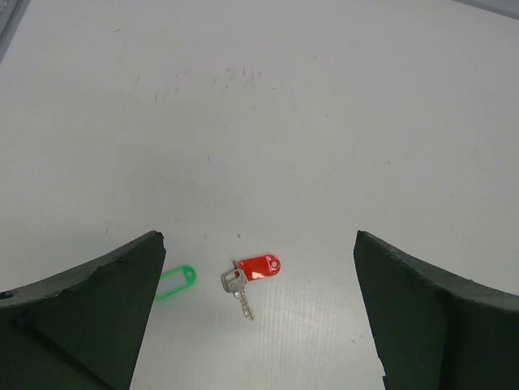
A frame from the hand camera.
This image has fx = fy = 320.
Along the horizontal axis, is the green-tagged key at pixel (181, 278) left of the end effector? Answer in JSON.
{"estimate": true}
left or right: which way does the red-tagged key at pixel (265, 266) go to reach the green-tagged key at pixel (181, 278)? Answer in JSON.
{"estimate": "left"}
